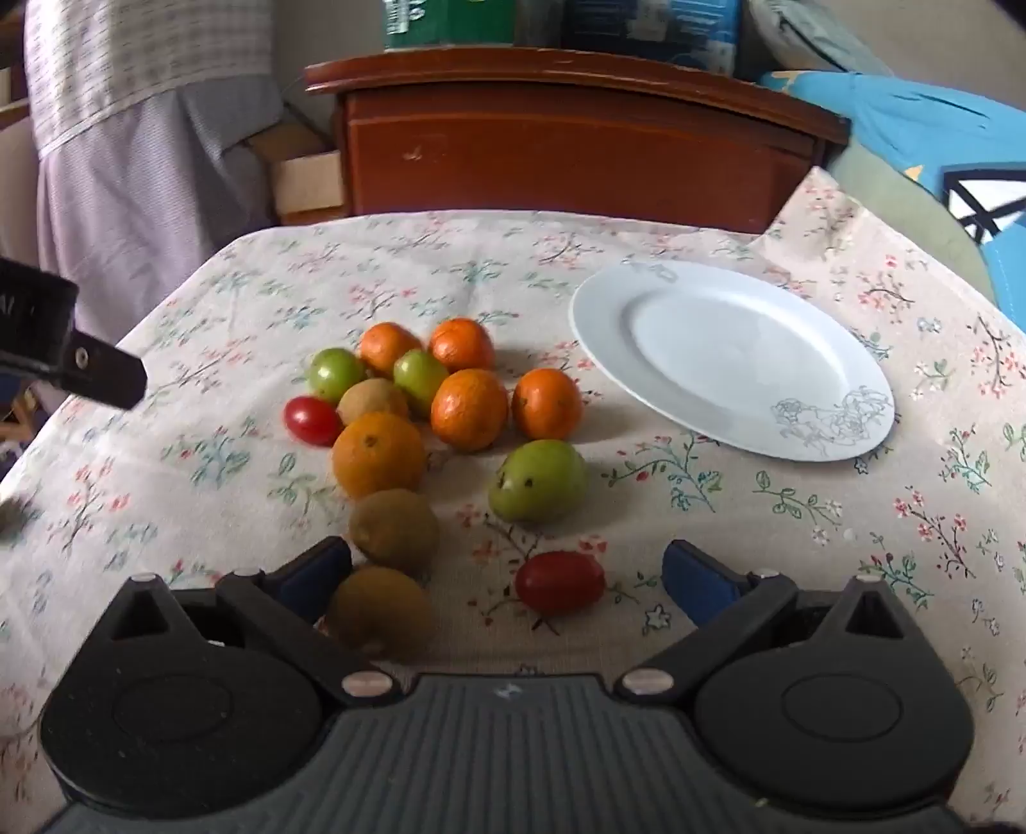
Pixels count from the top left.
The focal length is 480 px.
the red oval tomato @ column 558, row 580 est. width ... 3 cm
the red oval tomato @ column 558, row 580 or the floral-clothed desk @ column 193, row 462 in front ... The red oval tomato
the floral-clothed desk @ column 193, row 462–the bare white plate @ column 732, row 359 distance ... 28 cm
